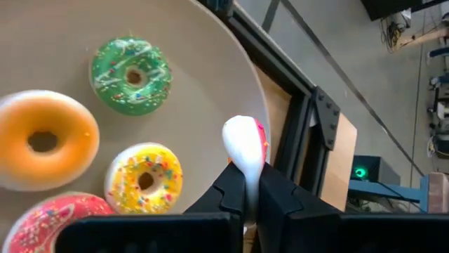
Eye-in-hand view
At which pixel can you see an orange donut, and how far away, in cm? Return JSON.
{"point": [43, 139], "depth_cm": 12.1}
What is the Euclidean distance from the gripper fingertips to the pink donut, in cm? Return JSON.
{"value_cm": 9.9}
